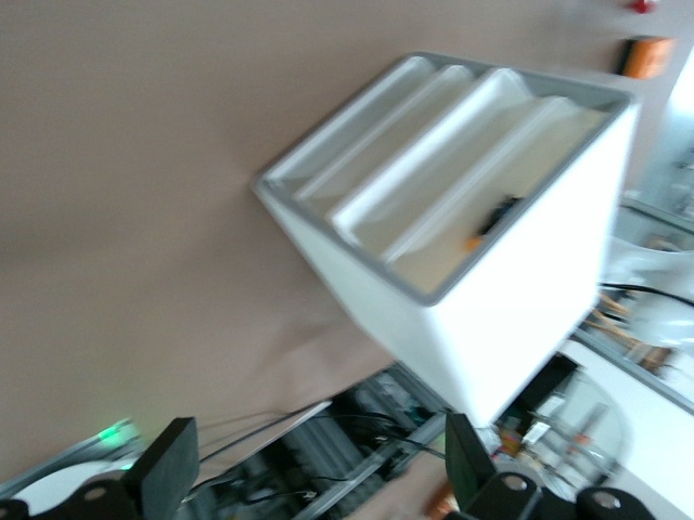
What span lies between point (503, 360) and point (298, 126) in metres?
0.365

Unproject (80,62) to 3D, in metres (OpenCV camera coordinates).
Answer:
(-0.223, -0.168, 0.344)

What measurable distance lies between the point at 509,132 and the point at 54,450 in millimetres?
650

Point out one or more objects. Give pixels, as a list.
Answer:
- button (491, 221)

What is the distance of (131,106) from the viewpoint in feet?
1.256

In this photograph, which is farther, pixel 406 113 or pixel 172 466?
pixel 406 113

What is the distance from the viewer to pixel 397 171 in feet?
1.375

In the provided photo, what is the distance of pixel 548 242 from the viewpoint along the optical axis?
392mm

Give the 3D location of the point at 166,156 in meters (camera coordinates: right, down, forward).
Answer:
(-0.186, -0.110, 0.424)

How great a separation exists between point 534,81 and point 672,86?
107.9 centimetres

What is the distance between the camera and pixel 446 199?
39.7 cm

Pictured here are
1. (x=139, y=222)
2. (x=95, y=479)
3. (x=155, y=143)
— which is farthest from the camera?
(x=139, y=222)

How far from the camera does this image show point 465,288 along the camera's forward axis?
33.1 centimetres

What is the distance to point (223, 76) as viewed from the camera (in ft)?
1.379

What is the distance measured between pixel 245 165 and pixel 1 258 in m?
0.247

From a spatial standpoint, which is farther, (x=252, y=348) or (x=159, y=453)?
(x=252, y=348)

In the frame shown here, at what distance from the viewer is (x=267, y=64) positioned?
441 mm

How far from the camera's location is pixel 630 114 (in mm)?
375
